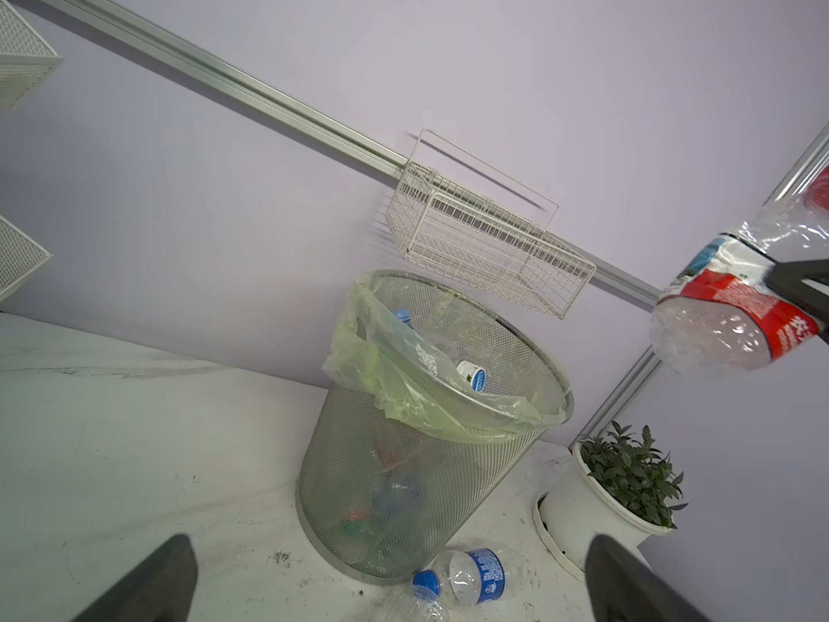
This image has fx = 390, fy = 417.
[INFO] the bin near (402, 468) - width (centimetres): 21.4
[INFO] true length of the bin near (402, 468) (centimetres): 35.8
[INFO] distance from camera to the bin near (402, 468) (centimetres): 37.8
